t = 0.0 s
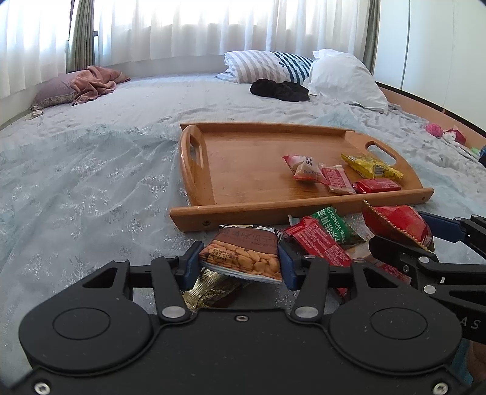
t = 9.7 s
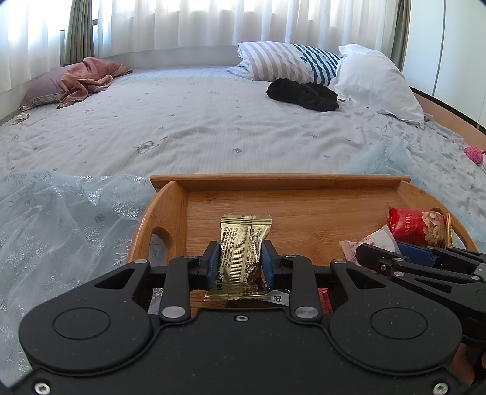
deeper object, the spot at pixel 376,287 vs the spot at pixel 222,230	the spot at pixel 222,230
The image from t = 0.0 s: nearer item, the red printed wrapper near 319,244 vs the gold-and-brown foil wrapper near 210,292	the gold-and-brown foil wrapper
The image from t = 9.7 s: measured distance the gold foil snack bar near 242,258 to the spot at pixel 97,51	165 cm
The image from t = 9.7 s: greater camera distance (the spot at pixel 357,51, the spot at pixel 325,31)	the spot at pixel 325,31
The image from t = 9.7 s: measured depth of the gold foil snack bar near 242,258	14 cm
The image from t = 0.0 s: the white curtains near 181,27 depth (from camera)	125 cm
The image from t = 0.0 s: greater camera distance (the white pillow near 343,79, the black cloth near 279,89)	the white pillow
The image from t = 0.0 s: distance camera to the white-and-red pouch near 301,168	26 cm
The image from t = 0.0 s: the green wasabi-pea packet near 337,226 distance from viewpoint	19 cm
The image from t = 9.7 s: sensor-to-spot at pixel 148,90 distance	69 cm
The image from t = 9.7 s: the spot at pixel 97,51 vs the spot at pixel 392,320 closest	the spot at pixel 392,320
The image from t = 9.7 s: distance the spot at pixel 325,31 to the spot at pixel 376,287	167 cm
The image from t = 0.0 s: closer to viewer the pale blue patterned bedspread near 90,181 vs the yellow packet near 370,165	the pale blue patterned bedspread
